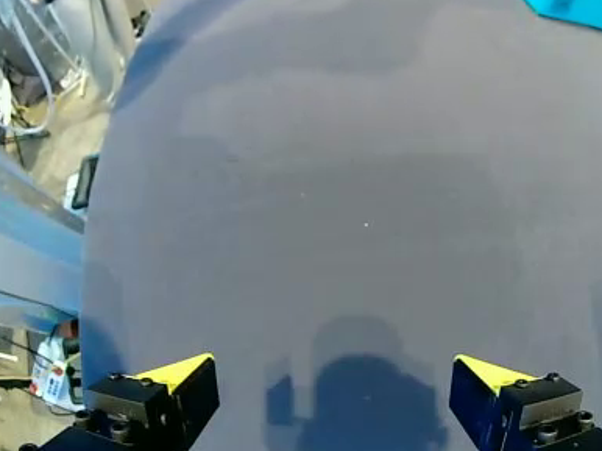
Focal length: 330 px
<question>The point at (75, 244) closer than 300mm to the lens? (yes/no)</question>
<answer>No.</answer>
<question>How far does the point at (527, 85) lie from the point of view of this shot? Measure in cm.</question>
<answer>28.9cm.</answer>
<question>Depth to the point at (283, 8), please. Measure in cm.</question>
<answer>Roughly 40.0cm from the viewpoint.</answer>
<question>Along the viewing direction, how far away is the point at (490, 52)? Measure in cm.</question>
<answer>Roughly 31.4cm.</answer>
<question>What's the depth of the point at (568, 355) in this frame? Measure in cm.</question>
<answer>The point at (568, 355) sits about 19.1cm away.</answer>
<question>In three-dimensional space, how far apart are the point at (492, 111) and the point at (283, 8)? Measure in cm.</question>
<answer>About 31.9cm.</answer>
